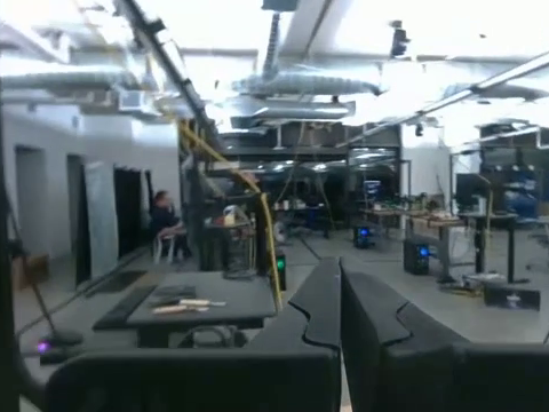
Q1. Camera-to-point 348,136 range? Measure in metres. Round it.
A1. 6.3

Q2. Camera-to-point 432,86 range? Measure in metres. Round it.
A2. 4.8

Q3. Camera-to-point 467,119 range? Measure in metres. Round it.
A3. 5.7

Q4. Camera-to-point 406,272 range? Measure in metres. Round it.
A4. 5.5

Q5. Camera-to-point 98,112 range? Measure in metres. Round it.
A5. 5.8

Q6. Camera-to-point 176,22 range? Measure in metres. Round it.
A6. 4.0

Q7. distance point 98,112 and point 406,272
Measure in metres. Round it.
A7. 5.3

